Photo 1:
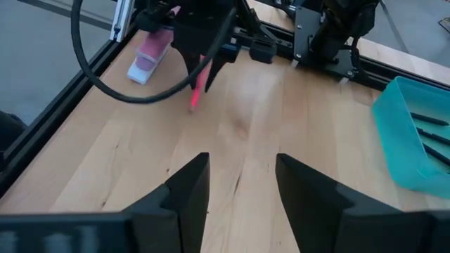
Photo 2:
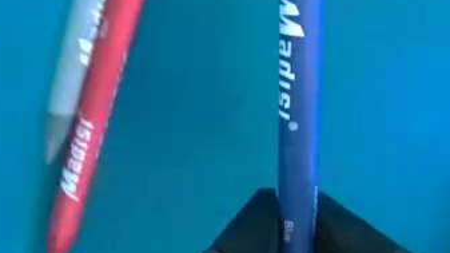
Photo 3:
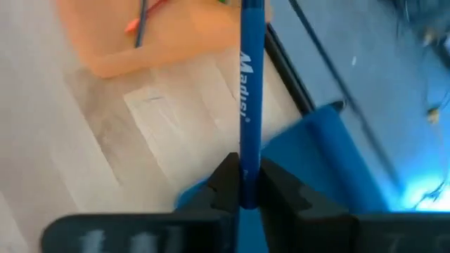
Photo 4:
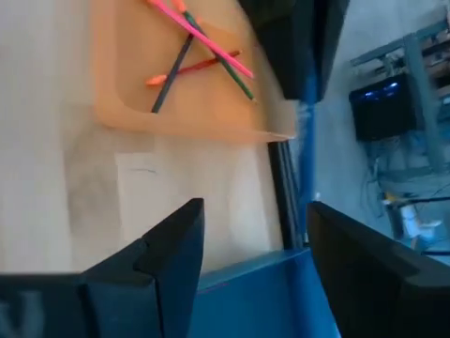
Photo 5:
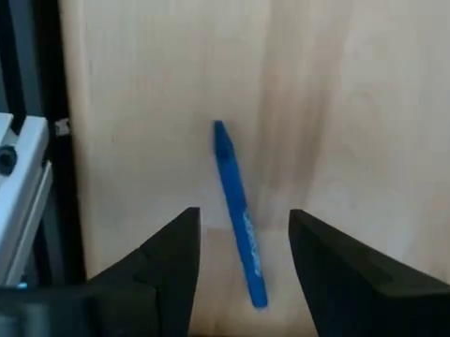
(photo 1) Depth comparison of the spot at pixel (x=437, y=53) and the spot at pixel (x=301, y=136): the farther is the spot at pixel (x=437, y=53).
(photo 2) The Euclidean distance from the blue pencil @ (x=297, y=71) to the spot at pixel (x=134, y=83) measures 5.7 cm.
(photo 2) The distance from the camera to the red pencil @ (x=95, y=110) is 11.9 cm.
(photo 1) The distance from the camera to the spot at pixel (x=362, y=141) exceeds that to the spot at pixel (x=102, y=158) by 10.7 cm.
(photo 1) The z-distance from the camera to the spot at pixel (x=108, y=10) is 161.9 cm.
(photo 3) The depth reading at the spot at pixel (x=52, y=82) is 25.3 cm.
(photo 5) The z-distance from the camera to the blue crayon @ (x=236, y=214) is 12.9 cm.
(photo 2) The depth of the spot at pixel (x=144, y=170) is 13.3 cm.
